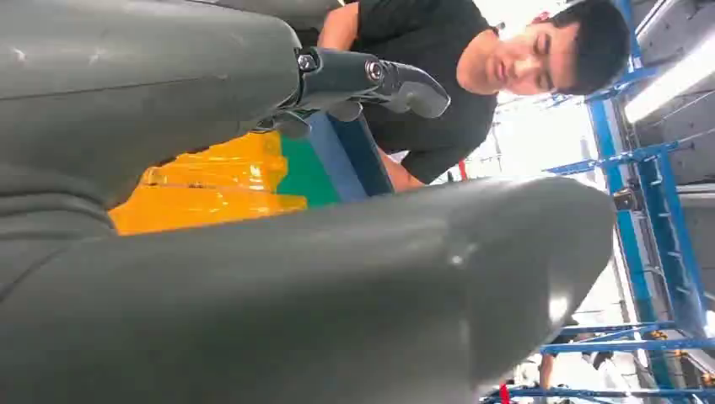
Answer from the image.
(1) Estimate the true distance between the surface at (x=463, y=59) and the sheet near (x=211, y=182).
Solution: 25.4 inches.
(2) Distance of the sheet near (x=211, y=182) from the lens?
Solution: 16.9 inches.
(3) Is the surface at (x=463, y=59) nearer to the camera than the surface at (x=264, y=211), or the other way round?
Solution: The surface at (x=264, y=211).
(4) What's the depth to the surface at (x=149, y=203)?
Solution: 14.9 inches.
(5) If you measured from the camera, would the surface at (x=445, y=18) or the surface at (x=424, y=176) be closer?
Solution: The surface at (x=445, y=18).
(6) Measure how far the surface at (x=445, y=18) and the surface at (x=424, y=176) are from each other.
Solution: 16.5 inches.
